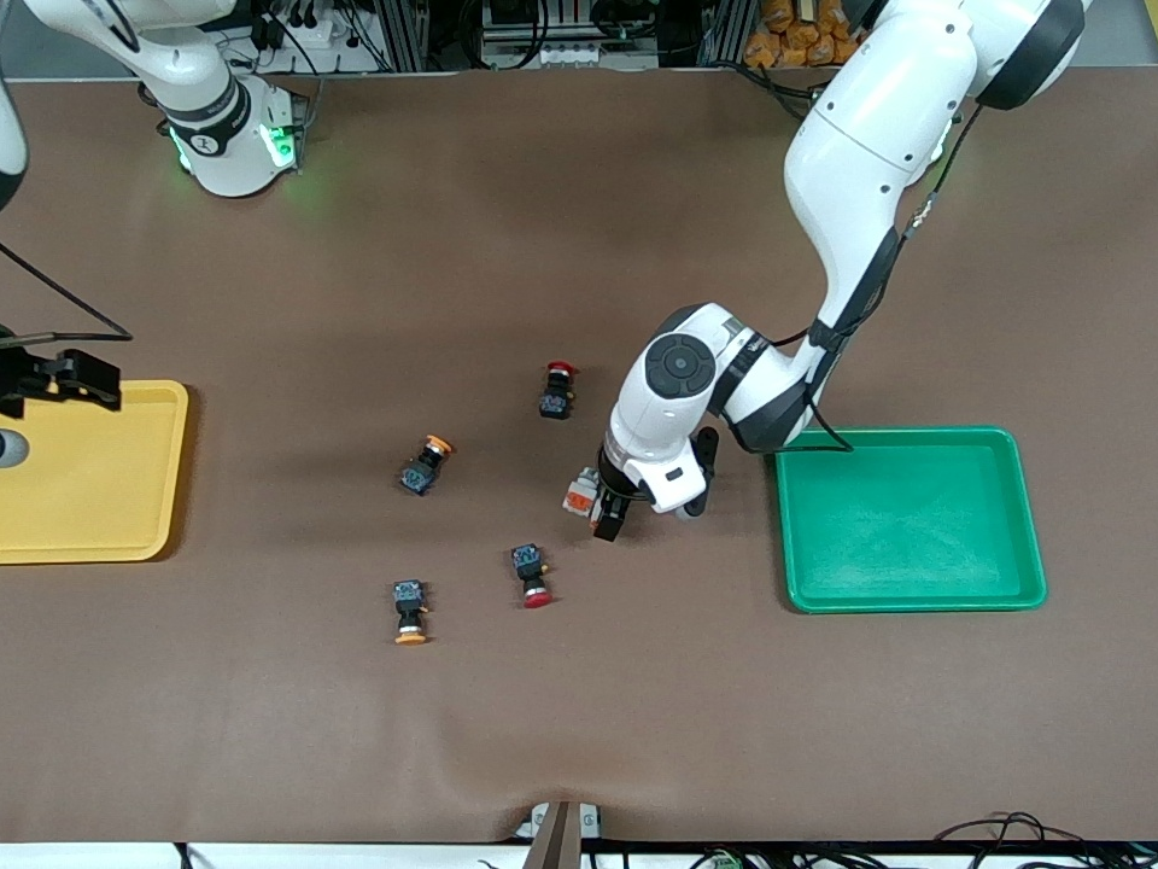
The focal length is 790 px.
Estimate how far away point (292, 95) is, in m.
1.336
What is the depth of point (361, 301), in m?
1.217
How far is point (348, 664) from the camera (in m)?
1.029
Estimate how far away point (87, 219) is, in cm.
127.2
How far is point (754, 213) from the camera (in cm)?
125.7
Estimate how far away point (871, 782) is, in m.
0.964
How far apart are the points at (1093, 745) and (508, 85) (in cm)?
128.6
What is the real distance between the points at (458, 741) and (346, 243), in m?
0.765
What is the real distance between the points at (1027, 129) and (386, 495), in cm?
119.9
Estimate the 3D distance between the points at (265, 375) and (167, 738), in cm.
50.8
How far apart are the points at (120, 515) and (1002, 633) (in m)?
1.203
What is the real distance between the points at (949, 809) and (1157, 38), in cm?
258.7
